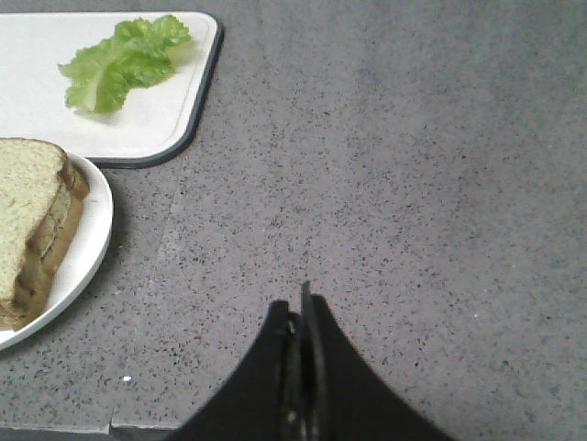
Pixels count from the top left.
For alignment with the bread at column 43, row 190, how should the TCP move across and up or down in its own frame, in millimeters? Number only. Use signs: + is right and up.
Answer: [-179, -29]
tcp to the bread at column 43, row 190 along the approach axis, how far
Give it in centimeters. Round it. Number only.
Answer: 21
